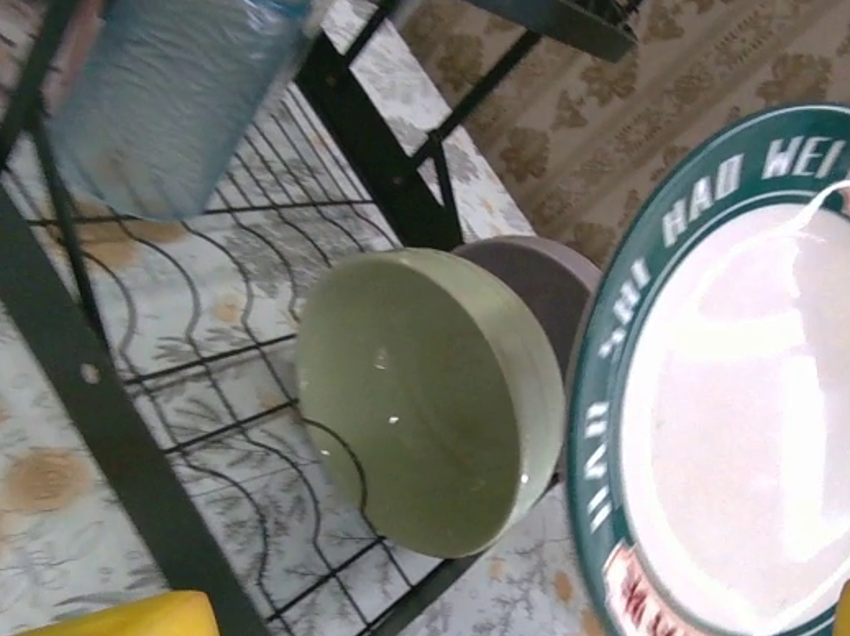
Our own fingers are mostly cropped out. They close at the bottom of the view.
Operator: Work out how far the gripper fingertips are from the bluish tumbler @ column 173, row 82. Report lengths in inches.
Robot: 12.0 inches
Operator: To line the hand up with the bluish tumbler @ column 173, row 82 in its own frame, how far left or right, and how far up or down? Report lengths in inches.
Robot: left: 6.2 inches, up: 2.7 inches
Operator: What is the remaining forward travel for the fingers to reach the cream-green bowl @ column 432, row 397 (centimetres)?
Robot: 24.6 centimetres
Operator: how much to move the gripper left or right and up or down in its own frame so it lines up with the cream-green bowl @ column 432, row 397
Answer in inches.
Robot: left: 1.8 inches, down: 3.5 inches
